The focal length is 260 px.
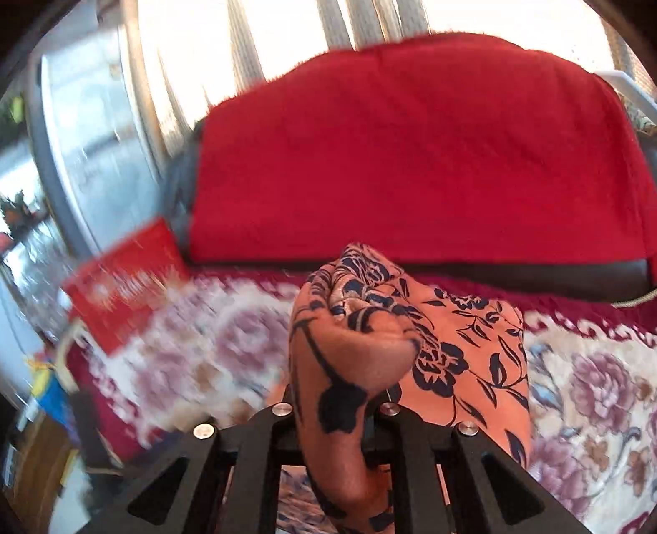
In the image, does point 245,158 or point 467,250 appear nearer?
point 467,250

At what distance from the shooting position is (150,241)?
478 millimetres

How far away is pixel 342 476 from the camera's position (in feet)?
0.20

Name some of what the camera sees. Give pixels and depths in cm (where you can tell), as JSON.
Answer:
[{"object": "plain red blanket", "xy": [411, 156], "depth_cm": 40.9}, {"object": "small garment", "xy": [461, 352]}]

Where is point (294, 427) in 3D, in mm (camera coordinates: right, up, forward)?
(-12, -56, 77)

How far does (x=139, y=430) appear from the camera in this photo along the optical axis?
0.23 m

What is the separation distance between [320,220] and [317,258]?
75mm

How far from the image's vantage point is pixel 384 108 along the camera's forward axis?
418 mm

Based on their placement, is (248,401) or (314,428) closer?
(314,428)

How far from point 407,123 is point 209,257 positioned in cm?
55.5

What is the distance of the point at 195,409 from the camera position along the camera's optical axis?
26.4 cm

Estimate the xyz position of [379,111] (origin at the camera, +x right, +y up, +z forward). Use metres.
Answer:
(0.097, 0.300, 0.422)

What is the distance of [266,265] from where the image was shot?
0.55m

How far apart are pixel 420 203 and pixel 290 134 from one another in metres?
0.31

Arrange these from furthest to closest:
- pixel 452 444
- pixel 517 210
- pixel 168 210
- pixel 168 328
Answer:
pixel 168 210 > pixel 168 328 > pixel 517 210 > pixel 452 444

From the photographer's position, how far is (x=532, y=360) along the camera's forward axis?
214mm

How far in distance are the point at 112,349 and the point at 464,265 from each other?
2.312ft

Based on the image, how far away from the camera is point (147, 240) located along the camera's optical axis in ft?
1.54
